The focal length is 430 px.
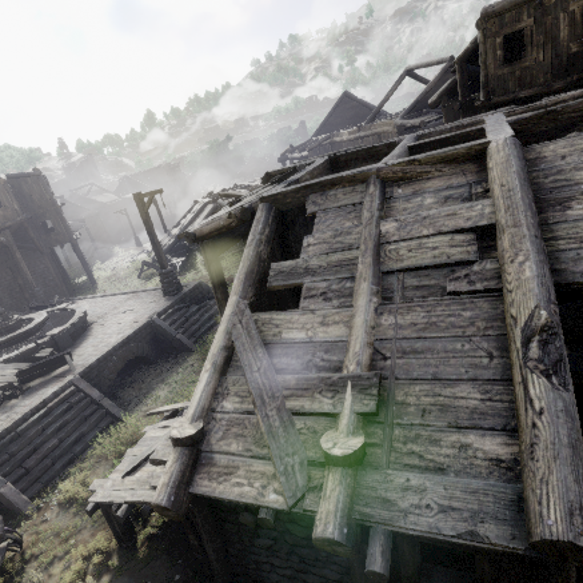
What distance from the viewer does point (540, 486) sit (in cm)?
428

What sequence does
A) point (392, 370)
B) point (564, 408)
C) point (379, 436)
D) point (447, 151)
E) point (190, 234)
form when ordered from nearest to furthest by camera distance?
point (564, 408) → point (379, 436) → point (392, 370) → point (447, 151) → point (190, 234)

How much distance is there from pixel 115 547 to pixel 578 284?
31.1 feet

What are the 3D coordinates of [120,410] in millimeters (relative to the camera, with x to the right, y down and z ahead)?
(-5586, 3882, 13284)

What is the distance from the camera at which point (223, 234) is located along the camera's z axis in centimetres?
1146

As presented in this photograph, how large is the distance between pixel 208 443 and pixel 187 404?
13.6 feet

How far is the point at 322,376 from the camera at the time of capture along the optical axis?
6207 millimetres

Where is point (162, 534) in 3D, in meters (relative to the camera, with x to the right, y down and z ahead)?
(-2.76, 5.16, 8.64)

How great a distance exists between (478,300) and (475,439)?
6.35 ft

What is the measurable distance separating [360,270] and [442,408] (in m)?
2.64

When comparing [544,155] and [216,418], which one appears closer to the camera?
[216,418]

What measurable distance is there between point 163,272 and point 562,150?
51.5 feet

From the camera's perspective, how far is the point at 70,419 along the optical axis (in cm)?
1237

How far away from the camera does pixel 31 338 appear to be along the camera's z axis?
55.5 feet

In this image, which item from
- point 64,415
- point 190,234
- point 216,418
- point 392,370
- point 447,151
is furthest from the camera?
point 64,415

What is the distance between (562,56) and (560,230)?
11988 millimetres

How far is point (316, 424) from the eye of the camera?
5808mm

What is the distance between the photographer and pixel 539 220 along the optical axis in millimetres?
6572

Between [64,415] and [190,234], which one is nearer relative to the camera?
[190,234]

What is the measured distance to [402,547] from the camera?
18.8ft

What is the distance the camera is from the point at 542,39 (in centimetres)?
1527

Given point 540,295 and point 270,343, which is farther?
point 270,343

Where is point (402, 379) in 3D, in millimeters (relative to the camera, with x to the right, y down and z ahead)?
(1443, 1181, 5818)
